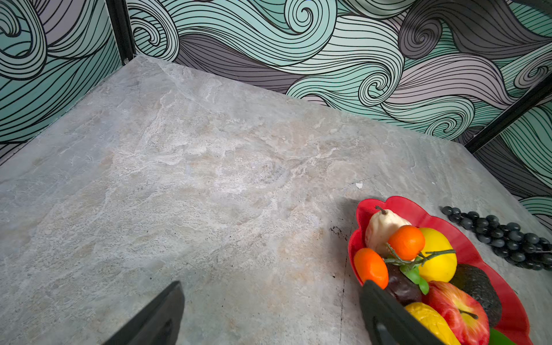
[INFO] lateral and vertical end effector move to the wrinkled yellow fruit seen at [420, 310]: Right by 16 centimeters / down by 12 centimeters.
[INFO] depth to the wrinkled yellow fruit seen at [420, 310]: 20 centimeters.
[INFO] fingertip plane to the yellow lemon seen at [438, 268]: 12 centimeters.
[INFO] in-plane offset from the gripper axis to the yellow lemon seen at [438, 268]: Right by 23 centimeters / down by 14 centimeters.
